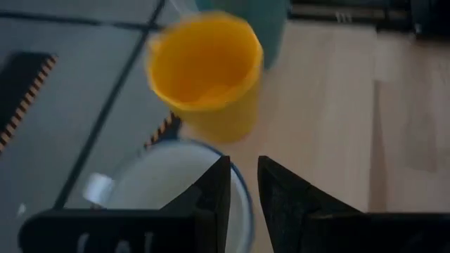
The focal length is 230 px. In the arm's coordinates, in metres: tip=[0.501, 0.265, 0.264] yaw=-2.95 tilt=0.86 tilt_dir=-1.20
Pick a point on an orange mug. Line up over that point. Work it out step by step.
Orange mug: pixel (207, 74)
Spot straight below the gripper: (263, 207)
Error right in the image ≈ -0.043 m
Error up in the image ≈ 0.121 m
Image right, in the arm's axes = (cos(yaw), sin(yaw)) = (cos(-2.95), sin(-2.95)) = (-0.982, -0.190)
Image up, in the arm's axes = (-sin(yaw), cos(yaw)) = (0.190, -0.982)
Move = error right * image right + error up * image up = -0.043 * (-0.982, -0.190) + 0.121 * (0.190, -0.982) = (0.065, -0.111) m
Target = tip + move = (0.501, 0.265) + (0.065, -0.111) = (0.566, 0.154) m
Distance to move = sqrt(0.065^2 + (-0.111)^2) = 0.129 m
Lined up already (within 0.02 m)? 0.129 >= 0.02, so no
